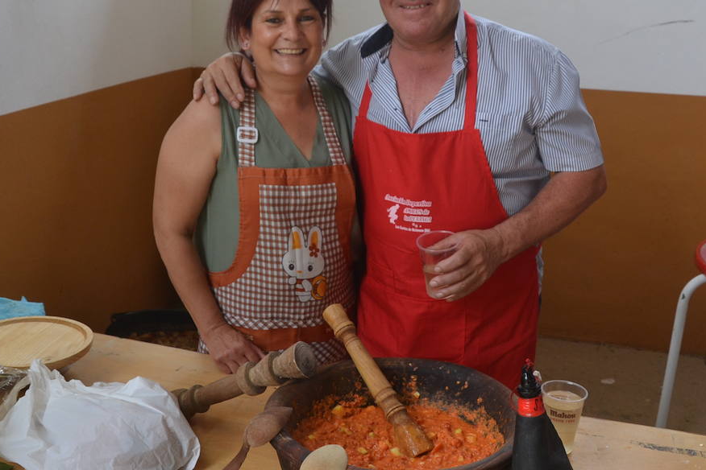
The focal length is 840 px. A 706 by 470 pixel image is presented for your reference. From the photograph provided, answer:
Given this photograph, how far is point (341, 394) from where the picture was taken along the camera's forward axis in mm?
1676

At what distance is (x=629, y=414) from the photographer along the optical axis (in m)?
3.80

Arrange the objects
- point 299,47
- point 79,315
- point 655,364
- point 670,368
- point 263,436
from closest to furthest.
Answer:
1. point 263,436
2. point 299,47
3. point 670,368
4. point 79,315
5. point 655,364

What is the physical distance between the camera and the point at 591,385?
13.2 feet

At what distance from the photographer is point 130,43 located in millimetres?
3585

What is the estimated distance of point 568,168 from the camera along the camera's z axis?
211 cm

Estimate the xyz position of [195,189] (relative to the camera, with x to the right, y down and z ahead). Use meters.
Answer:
(-0.39, -0.11, 2.06)

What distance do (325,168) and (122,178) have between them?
6.12ft

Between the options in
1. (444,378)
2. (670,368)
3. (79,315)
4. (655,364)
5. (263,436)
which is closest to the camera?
(263,436)

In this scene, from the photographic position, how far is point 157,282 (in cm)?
417

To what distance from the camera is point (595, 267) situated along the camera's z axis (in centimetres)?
426

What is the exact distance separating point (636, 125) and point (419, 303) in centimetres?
228

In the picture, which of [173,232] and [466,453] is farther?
[173,232]

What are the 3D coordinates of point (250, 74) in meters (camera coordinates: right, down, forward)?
(-0.26, -0.41, 2.12)

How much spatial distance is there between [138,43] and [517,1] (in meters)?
1.77

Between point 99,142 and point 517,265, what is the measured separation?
1.99 metres

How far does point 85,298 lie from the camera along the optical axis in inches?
138

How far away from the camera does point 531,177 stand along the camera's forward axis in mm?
2167

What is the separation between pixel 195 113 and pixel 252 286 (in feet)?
1.51

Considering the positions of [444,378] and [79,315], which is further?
[79,315]

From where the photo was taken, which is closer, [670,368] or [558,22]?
[670,368]

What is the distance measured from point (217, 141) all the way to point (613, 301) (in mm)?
2836

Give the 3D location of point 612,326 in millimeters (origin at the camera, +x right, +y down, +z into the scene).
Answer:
(1313, 460, 4342)
